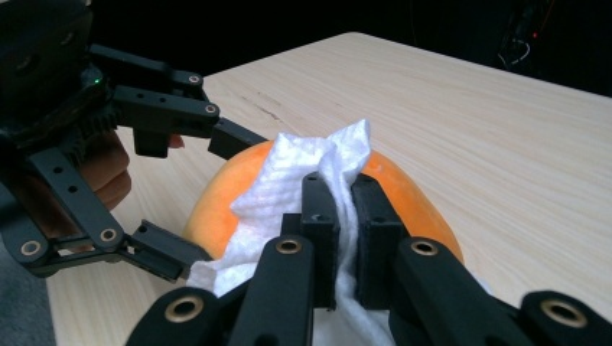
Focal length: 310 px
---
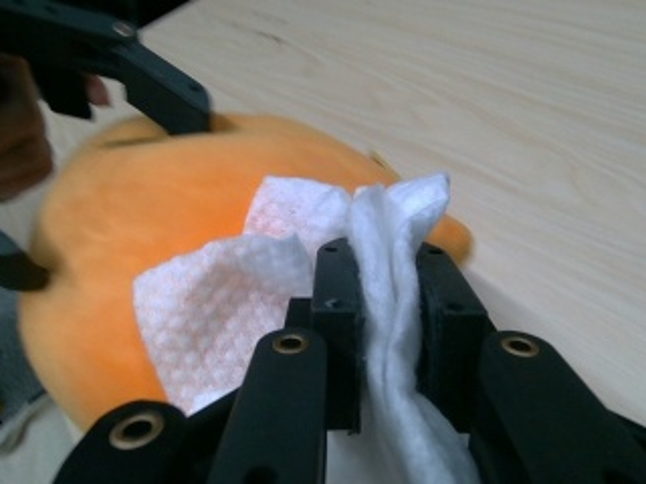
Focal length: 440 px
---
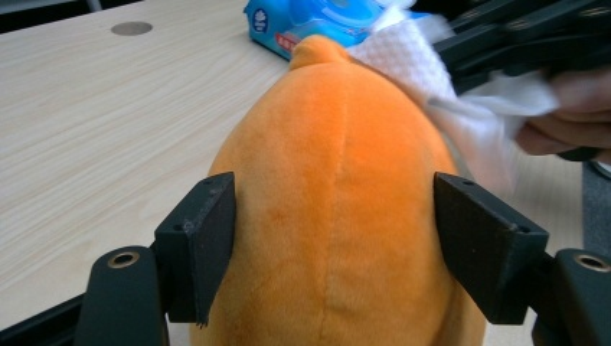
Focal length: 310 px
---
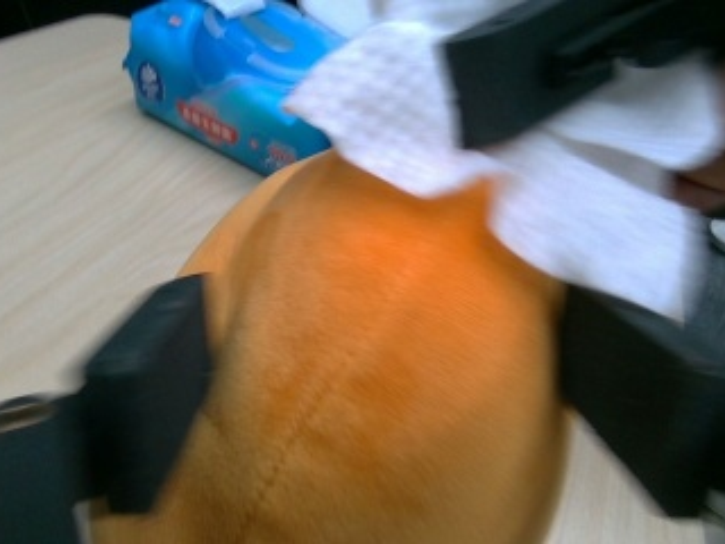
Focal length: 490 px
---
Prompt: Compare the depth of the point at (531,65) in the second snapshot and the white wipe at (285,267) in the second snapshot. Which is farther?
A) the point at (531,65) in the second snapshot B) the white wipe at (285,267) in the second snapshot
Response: A

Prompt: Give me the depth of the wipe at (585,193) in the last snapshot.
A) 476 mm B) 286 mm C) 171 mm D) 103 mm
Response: D

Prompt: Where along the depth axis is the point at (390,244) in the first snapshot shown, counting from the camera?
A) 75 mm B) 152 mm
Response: A

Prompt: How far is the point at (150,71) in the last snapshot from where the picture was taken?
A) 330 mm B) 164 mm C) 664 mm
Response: A

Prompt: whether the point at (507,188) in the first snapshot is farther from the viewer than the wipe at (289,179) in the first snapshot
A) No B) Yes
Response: B

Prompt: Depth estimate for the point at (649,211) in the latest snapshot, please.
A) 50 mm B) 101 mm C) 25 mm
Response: B

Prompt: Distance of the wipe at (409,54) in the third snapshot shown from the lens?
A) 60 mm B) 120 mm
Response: B

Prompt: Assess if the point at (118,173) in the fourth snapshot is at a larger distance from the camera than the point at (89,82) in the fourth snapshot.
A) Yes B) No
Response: B

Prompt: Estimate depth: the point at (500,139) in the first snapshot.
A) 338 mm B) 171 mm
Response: A

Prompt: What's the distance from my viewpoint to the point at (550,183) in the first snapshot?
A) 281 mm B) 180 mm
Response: A

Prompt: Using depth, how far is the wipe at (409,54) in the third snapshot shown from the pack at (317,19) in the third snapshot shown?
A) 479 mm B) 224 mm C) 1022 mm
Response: B

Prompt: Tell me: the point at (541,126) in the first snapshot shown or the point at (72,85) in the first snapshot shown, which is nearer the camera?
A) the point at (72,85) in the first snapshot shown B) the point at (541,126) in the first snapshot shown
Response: A

